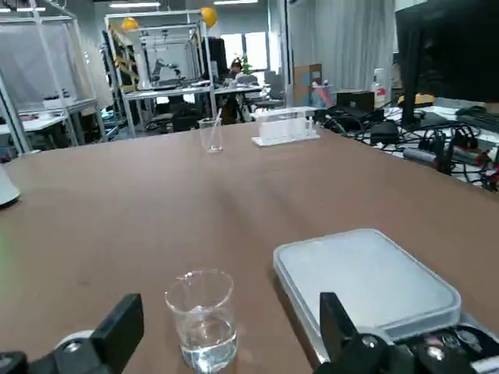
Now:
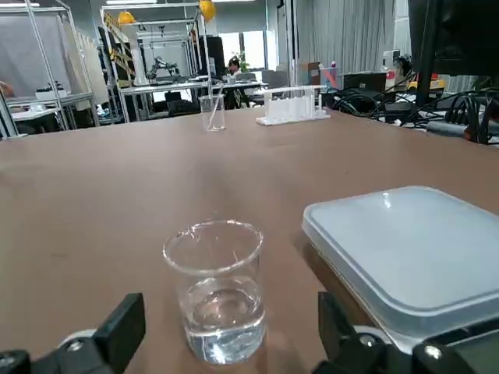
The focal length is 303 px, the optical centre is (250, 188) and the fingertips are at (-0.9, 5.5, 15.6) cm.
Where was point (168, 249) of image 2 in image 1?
[169, 293]
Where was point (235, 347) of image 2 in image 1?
[215, 360]
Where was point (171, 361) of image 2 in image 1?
[171, 369]
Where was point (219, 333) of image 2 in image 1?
[204, 349]
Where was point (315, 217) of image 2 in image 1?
[282, 259]
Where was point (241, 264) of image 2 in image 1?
[218, 305]
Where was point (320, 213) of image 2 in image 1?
[287, 255]
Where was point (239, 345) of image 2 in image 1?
[218, 358]
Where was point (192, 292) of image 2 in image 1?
[185, 319]
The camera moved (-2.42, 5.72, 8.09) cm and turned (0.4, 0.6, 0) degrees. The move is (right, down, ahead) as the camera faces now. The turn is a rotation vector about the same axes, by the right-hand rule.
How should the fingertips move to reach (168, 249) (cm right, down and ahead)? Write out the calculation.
In image 1: (169, 293)
Lens distortion: small
Corrected for the turn = (169, 293) rotated by (-0.4, -0.6, 0) degrees = (165, 296)
Shift in y = 296 - 249 = 47 px
Pixels from centre = 296 - 188 = 108 px
Depth = (focal length · move down - pixels from centre · move ahead) / shift = (303 · 5.72 - 108 · 8.09) / 47 = (1733.16 - 873.72) / 47 = 859.44 / 47 = 18.3 cm
Right of the camera = (x - centre x) · depth / focal length = (168 - 250) · 18.3 / 303 = -5.0 cm
Down from the camera = (y - centre y) · depth / focal length = (249 - 188) · 18.3 / 303 = 3.7 cm
From the fingertips = (right, down, depth) - fingertips = (-5.0, 3.7, 18.3) - (-0.9, 5.5, 15.6) = (-4.1, -1.8, 2.7) cm
Would the fingertips close on that exact spot? no
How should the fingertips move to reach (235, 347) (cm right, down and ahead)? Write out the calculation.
In image 1: (215, 360)
Lens distortion: small
Corrected for the turn = (215, 360) rotated by (-0.4, -0.6, 0) degrees = (212, 363)
Shift in x = 212 - 235 = -23 px
Pixels from centre = 212 - 250 = -38 px
Depth = (focal length · move right - pixels from centre · move ahead) / shift = (303 · (-2.42) - (-38) · 8.09) / (-23) = (-733.26 - (-307.42)) / (-23) = -425.84 / (-23) = 18.5 cm
Right of the camera = (x - centre x) · depth / focal length = (235 - 250) · 18.5 / 303 = -0.9 cm
Down from the camera = (y - centre y) · depth / focal length = (347 - 188) · 18.5 / 303 = 9.7 cm
From the fingertips = (right, down, depth) - fingertips = (-0.9, 9.7, 18.5) - (-0.9, 5.5, 15.6) = (0.0, 4.2, 2.9) cm
Would the fingertips close on that exact spot? no
